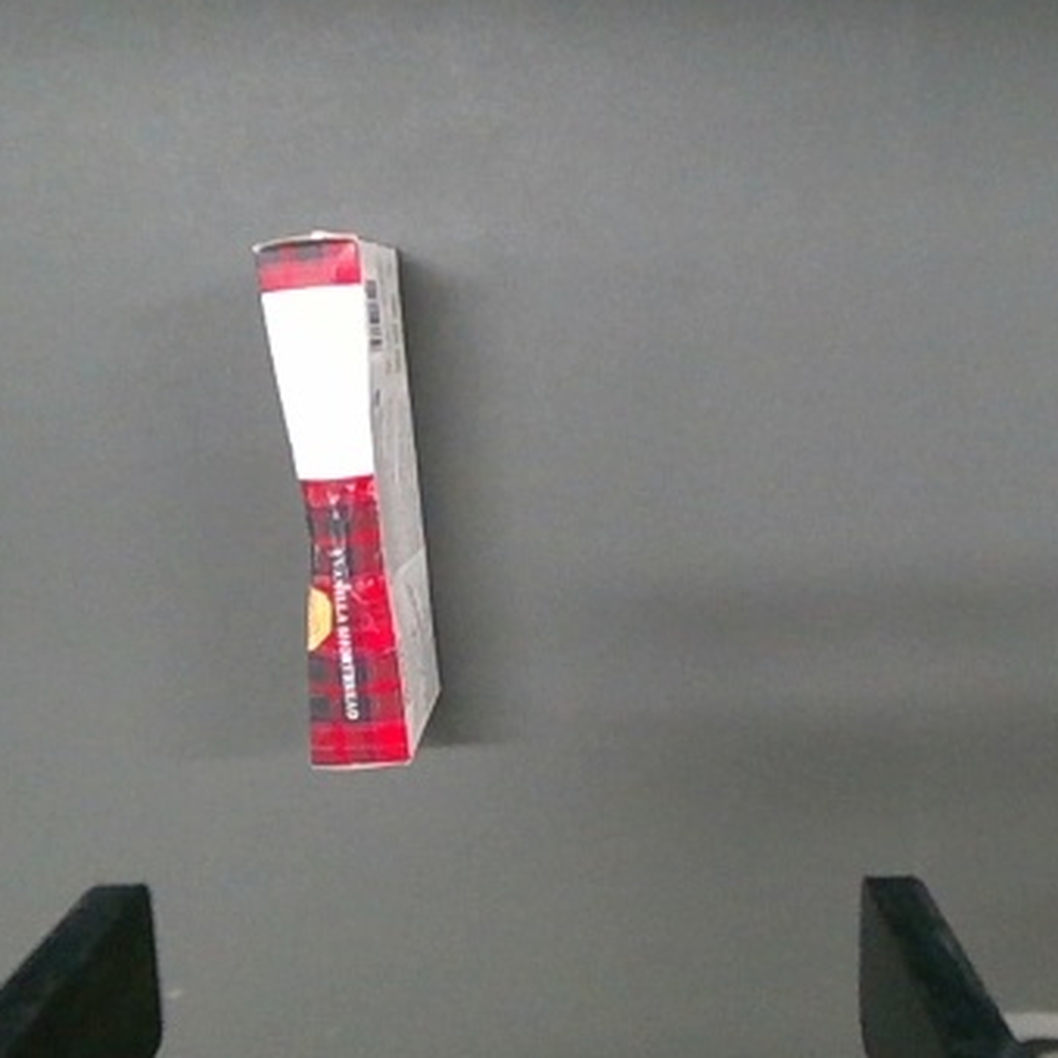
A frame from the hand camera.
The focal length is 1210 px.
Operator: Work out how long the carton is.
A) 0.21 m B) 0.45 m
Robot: A
